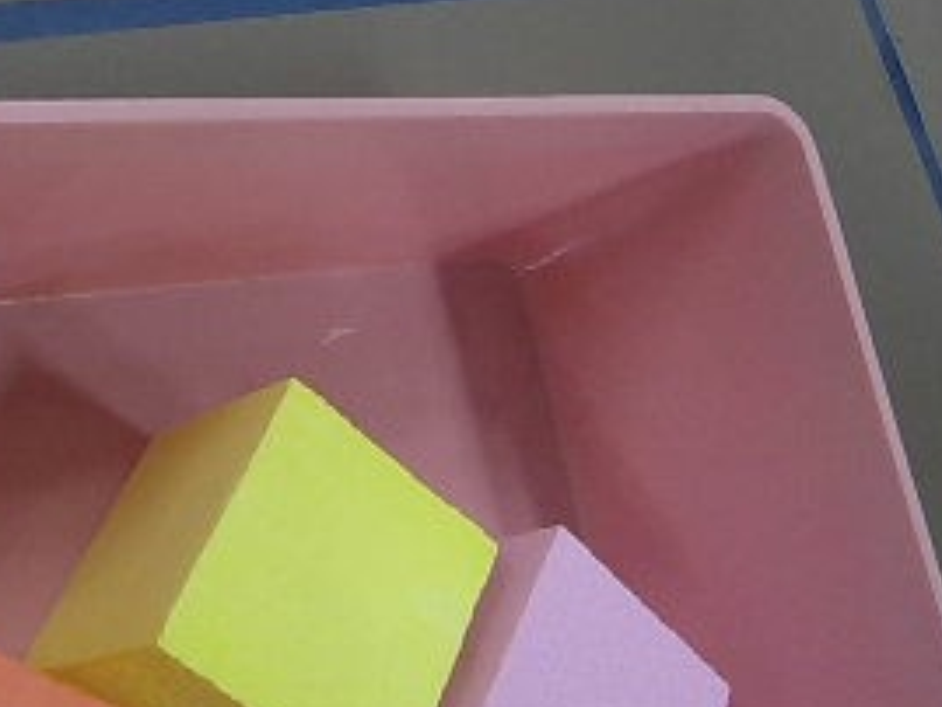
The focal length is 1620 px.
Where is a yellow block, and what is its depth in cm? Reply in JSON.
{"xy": [271, 596], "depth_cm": 31.1}
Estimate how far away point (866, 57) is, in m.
0.611
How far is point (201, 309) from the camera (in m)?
0.391
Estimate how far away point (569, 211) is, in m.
0.431
